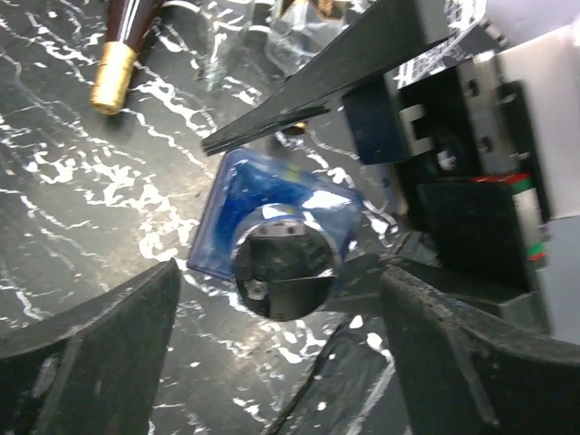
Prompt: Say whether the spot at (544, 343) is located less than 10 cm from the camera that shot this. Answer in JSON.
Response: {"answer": true}

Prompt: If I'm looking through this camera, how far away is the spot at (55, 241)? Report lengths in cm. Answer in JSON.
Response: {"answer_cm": 37}

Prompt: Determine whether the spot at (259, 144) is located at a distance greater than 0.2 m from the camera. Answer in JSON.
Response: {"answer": true}

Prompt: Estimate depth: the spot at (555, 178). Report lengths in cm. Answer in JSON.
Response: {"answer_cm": 14}

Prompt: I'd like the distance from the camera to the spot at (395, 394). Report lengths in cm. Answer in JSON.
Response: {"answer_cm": 43}

